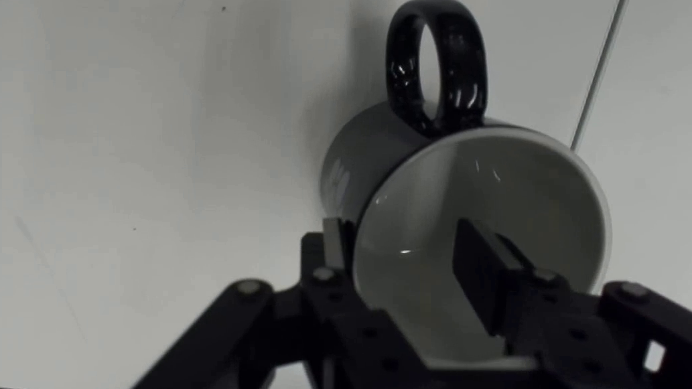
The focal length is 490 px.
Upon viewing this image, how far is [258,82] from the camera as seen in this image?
22.7 centimetres

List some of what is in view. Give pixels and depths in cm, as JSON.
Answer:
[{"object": "black cup", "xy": [367, 161], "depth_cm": 17.9}]

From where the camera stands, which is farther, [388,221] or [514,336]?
[388,221]

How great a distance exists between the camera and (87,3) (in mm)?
208

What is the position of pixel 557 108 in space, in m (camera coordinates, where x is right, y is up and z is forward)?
(0.104, 0.043, 0.251)

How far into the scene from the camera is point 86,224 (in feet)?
0.764

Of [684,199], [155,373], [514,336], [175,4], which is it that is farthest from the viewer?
[684,199]

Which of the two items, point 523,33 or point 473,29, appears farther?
point 523,33

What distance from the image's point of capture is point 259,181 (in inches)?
9.43

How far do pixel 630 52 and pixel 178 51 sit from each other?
0.215m

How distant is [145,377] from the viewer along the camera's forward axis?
0.291 ft

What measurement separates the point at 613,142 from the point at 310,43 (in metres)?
0.162

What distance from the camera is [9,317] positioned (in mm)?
240

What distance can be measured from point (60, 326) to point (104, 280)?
0.035 metres

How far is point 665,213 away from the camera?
0.276m

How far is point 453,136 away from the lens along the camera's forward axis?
0.157m

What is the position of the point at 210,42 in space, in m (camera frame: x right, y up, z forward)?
(-0.062, 0.069, 0.219)

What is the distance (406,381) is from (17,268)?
0.228 metres
